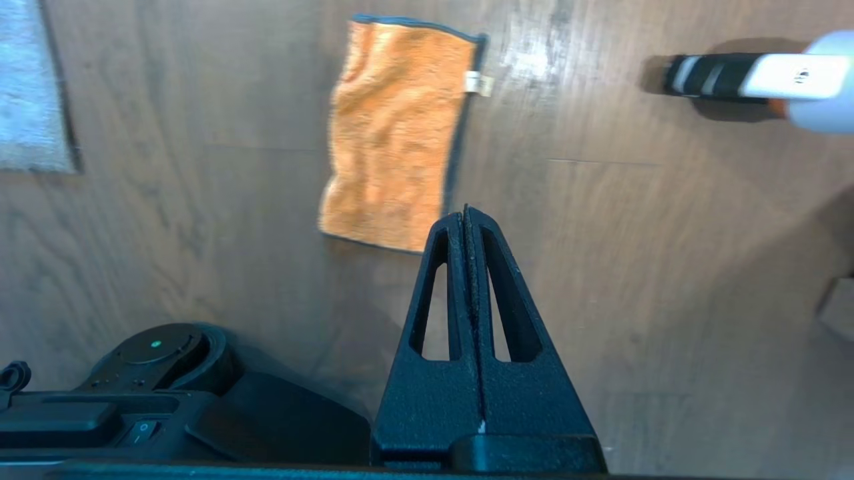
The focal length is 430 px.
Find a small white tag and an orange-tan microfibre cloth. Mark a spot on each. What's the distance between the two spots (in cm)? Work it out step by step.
Small white tag: at (478, 82), depth ≈ 42.8 cm
Orange-tan microfibre cloth: at (398, 95), depth ≈ 43.7 cm
Difference in the image plane ≈ 8.1 cm
Depth difference = 43.7 − 42.8 = 0.9 cm
Distance = √(difference in the image plane² + depth difference²) = √(8.1² + 0.9²) = 8.1 cm
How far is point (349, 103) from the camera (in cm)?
43.8
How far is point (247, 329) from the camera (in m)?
0.551
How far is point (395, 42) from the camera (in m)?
0.411
